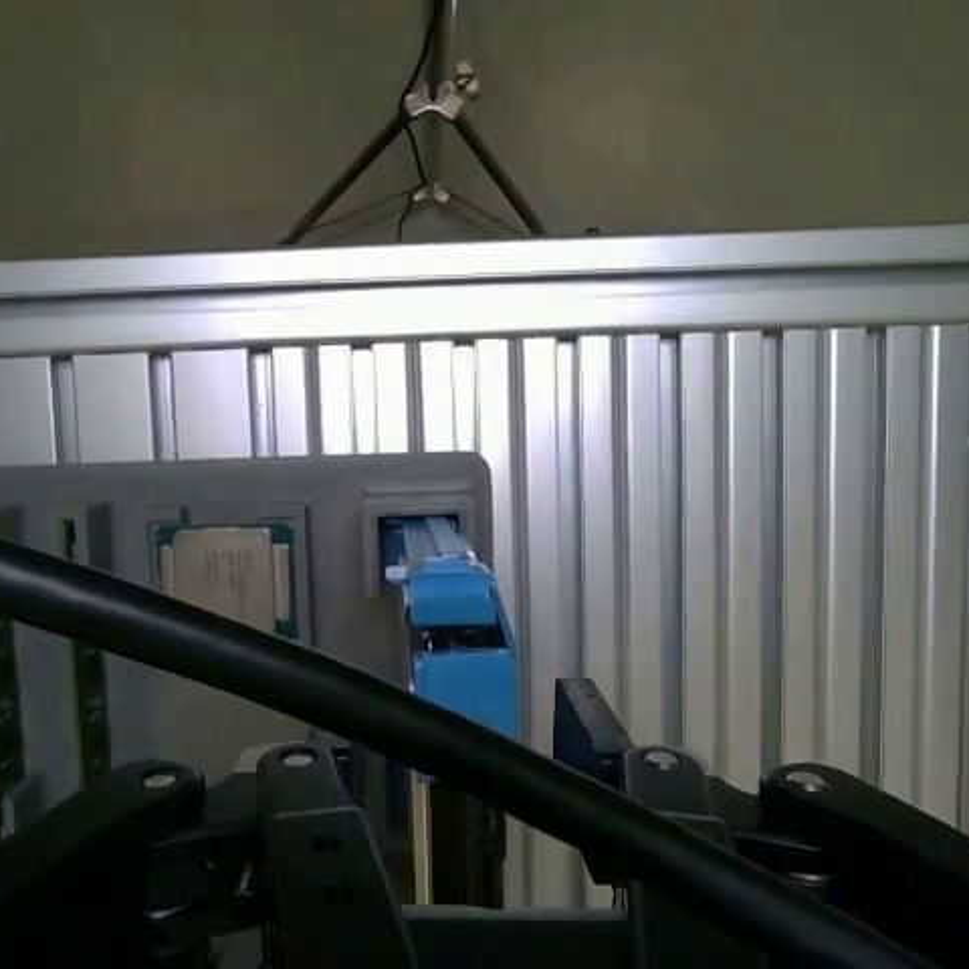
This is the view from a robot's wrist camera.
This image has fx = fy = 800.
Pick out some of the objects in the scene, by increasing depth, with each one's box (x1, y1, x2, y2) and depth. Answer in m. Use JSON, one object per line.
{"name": "blue connector", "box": [382, 517, 521, 739], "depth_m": 0.158}
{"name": "metal tripod stand", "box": [281, 0, 547, 246], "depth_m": 0.738}

